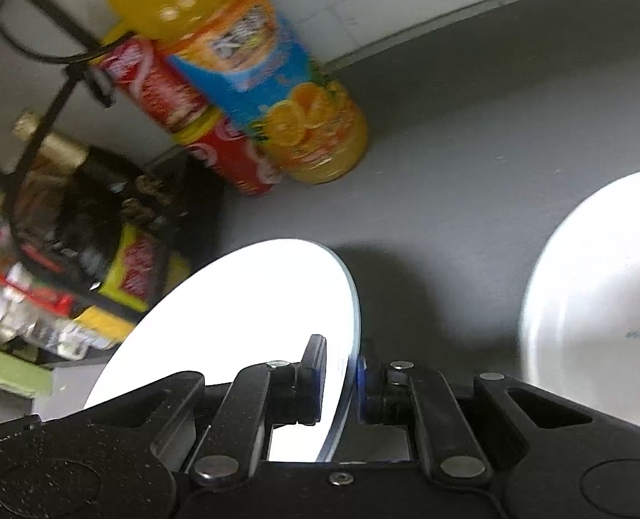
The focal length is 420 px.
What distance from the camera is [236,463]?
0.058 metres

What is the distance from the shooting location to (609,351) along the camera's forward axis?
0.571 feet

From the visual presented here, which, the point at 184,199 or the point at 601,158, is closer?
the point at 601,158

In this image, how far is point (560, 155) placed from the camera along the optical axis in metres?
0.234

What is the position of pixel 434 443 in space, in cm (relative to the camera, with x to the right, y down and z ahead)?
(1.9, 3.1, 6.2)

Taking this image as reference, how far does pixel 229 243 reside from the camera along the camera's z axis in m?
0.377

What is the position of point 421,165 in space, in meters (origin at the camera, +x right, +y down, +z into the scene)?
(0.074, -0.069, 0.294)

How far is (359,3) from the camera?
280 millimetres

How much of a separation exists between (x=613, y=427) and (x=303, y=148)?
278 mm

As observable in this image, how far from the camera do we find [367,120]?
1.135 feet

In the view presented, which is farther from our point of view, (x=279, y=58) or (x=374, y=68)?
(x=374, y=68)

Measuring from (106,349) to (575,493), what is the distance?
1.494 ft

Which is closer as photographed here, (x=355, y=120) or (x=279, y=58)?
(x=279, y=58)

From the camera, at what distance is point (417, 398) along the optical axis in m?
0.081

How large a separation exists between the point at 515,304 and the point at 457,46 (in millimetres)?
211

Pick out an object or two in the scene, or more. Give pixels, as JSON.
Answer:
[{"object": "white plate", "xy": [238, 311]}]

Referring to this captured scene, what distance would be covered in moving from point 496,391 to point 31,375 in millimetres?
594

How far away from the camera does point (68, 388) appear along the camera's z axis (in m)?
0.453
